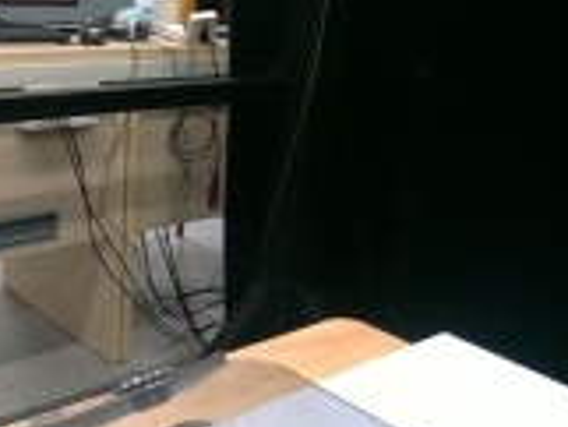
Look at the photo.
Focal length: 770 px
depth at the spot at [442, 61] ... 1.507 metres.
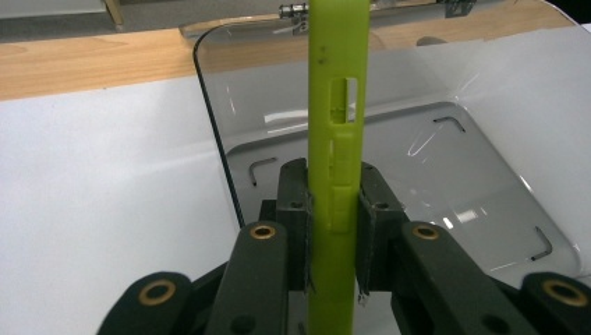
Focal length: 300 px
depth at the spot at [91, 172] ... 0.201 metres.
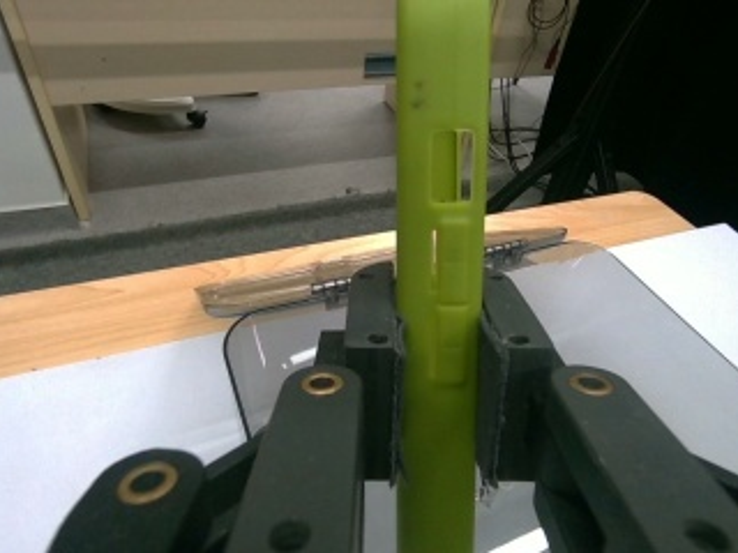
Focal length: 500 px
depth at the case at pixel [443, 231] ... 0.085 metres.
